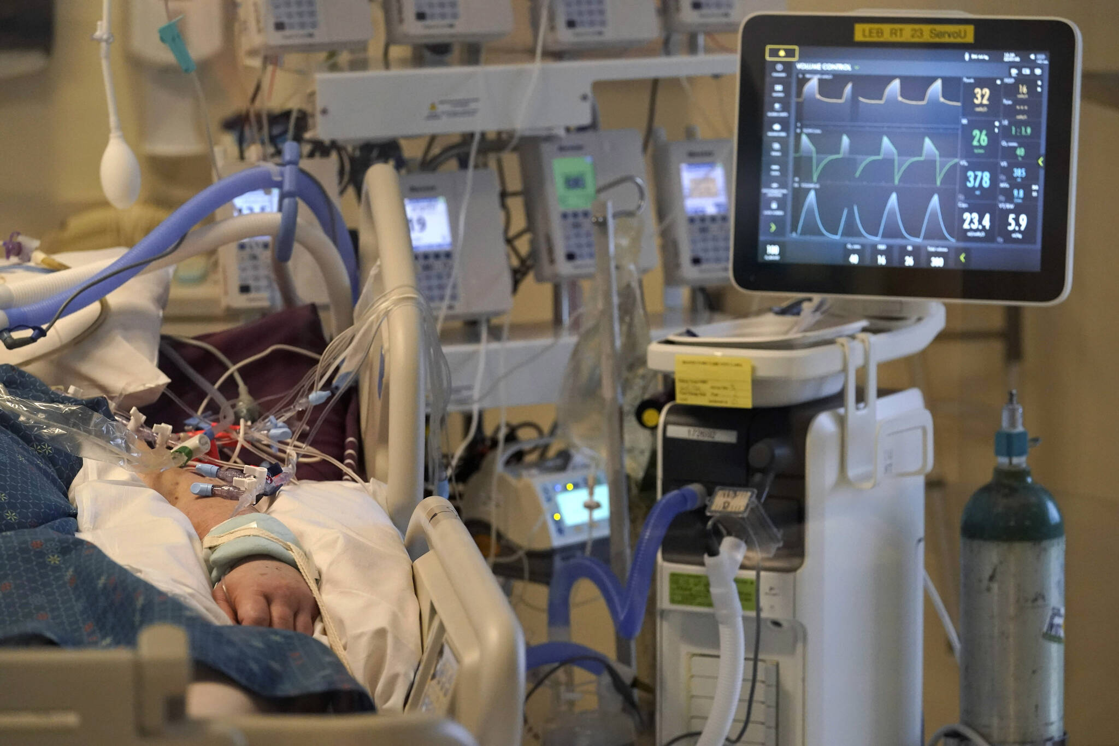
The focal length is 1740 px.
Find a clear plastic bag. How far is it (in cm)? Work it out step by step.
Location: (631, 359)
Endpoints: (600, 455), (626, 218)
Span in pixels = sqrt((626 - 600)**2 + (455 - 218)**2) = 238 px
Actual span ~ 35.4 cm
Depth = focal length * actual span / span in pixels = 1740 * 35.4 / 238 = 258.8 cm
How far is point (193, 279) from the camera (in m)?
2.96
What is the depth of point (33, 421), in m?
1.82
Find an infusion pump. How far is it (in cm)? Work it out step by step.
Location: (694, 209)
Endpoints: (689, 140), (698, 284)
Span in pixels = sqrt((698 - 689)**2 + (284 - 140)**2) = 144 px
Actual span ~ 24.1 cm
Depth = focal length * actual span / span in pixels = 1740 * 24.1 / 144 = 291.2 cm
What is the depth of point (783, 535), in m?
2.10
